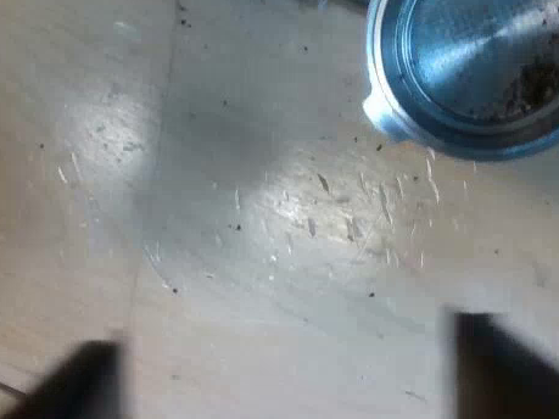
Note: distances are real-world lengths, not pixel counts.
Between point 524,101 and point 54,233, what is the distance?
0.173 meters

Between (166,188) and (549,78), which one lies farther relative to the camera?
(166,188)

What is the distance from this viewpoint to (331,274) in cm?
24.3

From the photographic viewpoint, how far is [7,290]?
290mm

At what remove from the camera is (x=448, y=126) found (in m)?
0.193

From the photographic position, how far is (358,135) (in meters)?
0.231

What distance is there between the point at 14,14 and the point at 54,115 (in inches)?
1.48

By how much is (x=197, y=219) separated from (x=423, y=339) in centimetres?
8.5

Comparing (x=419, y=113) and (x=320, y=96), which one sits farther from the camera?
(x=320, y=96)

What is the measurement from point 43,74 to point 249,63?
0.079 meters

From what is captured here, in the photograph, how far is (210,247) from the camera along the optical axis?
0.257m

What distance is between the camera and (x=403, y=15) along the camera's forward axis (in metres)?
0.190

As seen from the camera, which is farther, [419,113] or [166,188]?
[166,188]

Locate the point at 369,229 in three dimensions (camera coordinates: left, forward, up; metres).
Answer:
(-0.029, 0.236, -0.006)

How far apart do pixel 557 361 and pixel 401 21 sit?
0.365 feet

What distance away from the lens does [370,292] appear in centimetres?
23.9

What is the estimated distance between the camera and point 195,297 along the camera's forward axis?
0.262 meters

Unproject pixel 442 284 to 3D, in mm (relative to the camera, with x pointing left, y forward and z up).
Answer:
(-51, 231, -23)

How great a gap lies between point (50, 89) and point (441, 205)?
14.3cm

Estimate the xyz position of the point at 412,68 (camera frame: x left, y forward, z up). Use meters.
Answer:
(-0.035, 0.196, 0.037)

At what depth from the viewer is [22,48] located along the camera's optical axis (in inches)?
10.52
